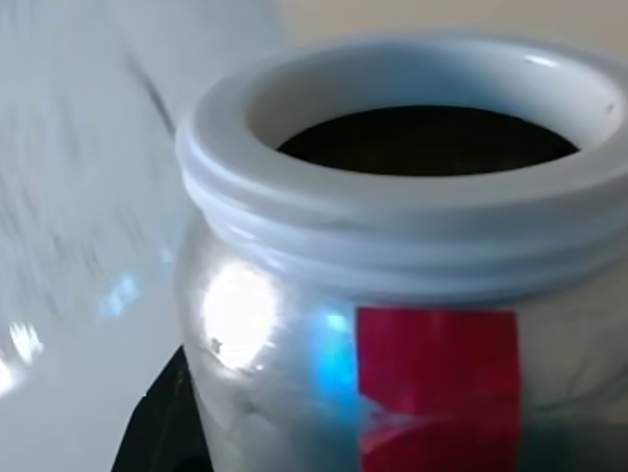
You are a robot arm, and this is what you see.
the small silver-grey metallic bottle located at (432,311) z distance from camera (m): 0.07
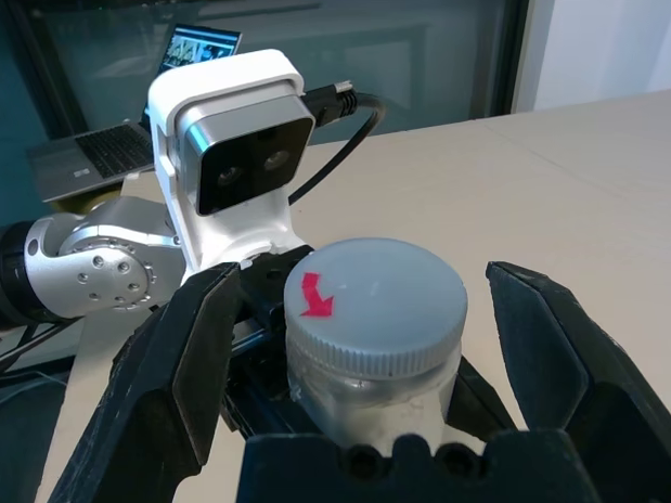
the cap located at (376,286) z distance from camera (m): 0.13
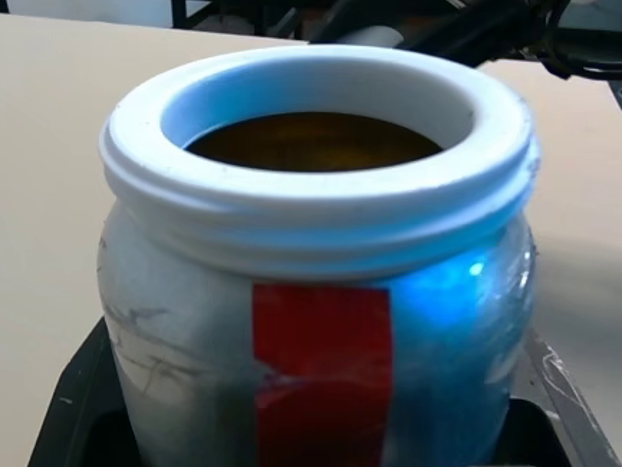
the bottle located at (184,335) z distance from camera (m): 0.06
